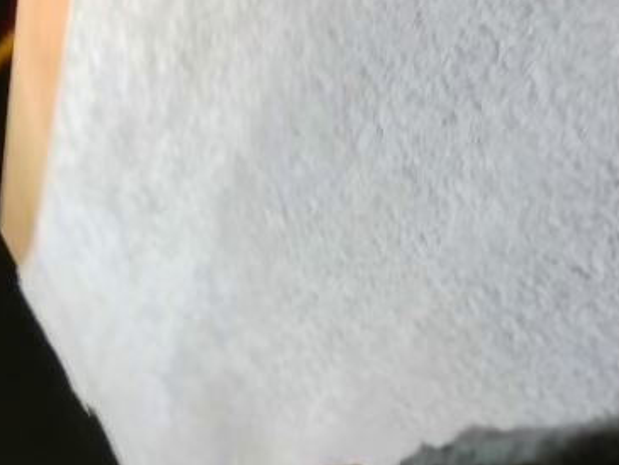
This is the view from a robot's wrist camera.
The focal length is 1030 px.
the depth at point x=144, y=236? -> approx. 52.9cm
Tell me how far into the scene point x=277, y=56 sits, measured from the camera. -> approx. 36.0cm
In terms of depth, which comes first from the camera: point x=128, y=358 or point x=575, y=287? -> point x=575, y=287
